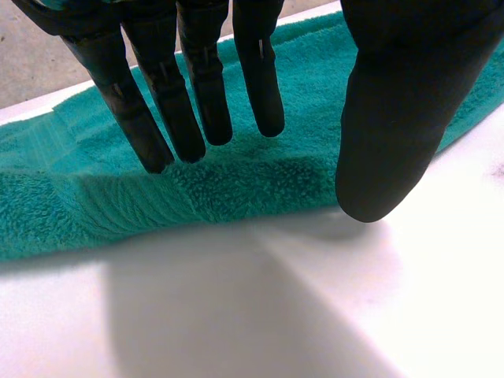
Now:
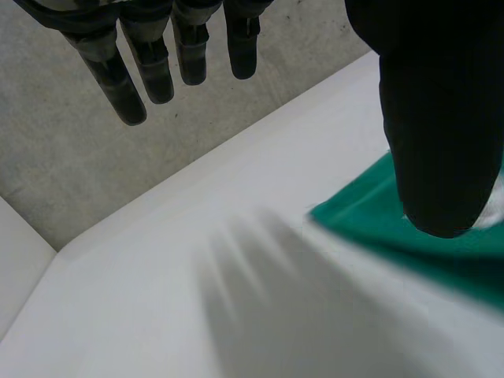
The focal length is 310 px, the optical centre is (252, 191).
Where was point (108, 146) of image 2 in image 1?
out of view
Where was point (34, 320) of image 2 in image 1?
out of view
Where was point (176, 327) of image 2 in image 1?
out of view
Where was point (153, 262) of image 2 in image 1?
out of view
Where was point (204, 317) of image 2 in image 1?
out of view
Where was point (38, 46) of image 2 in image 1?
out of view
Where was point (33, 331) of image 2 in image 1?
out of view
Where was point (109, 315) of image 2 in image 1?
out of view
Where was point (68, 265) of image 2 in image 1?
out of view
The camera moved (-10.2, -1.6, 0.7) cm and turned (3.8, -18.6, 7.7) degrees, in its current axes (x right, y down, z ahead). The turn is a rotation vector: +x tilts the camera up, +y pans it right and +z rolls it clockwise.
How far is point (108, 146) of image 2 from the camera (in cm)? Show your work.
Match in image 1: out of view, so can't triangulate
Depth ≈ 61.1 cm
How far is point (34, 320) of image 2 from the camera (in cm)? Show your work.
Match in image 1: out of view, so can't triangulate
Depth ≈ 38.8 cm
